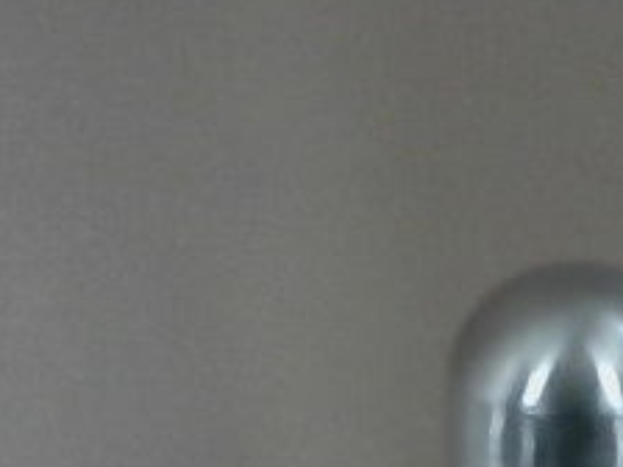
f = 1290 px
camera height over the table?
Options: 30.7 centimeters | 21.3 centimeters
21.3 centimeters

